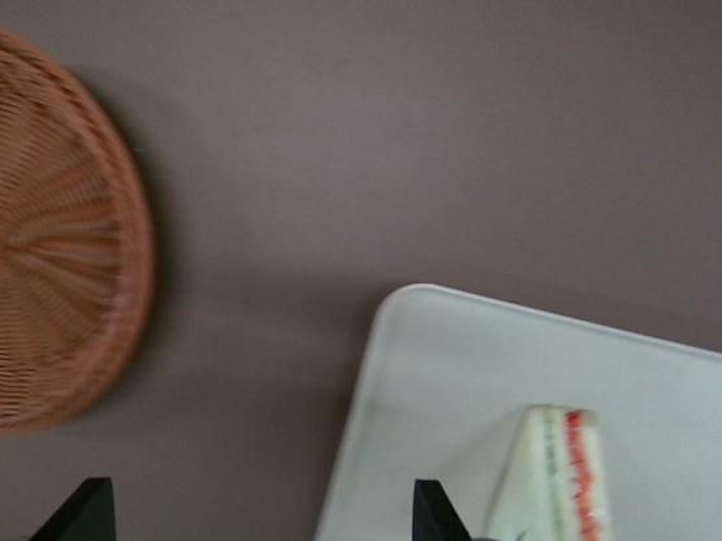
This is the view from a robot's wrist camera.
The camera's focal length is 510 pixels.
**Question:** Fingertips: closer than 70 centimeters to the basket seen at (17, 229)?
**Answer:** yep

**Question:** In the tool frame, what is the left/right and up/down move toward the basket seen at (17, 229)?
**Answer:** left: 21.1 centimeters, up: 8.5 centimeters

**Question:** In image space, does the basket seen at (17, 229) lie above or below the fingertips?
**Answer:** above

